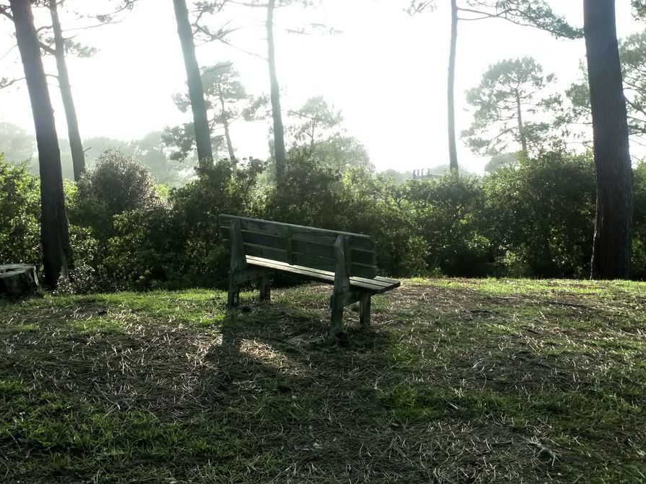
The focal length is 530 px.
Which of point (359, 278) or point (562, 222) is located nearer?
point (359, 278)

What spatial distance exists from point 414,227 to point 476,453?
10.2m

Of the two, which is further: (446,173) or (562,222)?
(446,173)

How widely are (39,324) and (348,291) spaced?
291 cm

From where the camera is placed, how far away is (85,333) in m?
4.66

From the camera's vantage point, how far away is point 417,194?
1464 centimetres

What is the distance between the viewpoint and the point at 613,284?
8.05 meters

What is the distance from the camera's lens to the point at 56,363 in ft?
13.2

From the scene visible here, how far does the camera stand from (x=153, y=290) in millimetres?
8064

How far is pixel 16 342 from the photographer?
4.47 metres

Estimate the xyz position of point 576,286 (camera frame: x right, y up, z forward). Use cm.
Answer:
(377, -66, 779)

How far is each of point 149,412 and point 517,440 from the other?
2.29m

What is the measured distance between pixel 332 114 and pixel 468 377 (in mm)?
47546

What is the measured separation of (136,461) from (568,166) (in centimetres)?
1228

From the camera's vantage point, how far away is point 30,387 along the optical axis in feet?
11.9

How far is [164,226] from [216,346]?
533 cm

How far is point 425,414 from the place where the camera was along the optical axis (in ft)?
11.3

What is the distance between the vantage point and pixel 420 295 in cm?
665

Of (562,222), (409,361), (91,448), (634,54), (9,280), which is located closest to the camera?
(91,448)

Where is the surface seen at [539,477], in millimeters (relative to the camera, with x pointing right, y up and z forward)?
(1150, -1256, 2806)

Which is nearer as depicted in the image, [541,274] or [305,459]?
[305,459]

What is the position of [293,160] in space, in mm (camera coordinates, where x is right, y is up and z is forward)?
(-572, 1577, 10257)

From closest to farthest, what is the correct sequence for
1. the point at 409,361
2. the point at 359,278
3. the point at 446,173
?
the point at 409,361
the point at 359,278
the point at 446,173
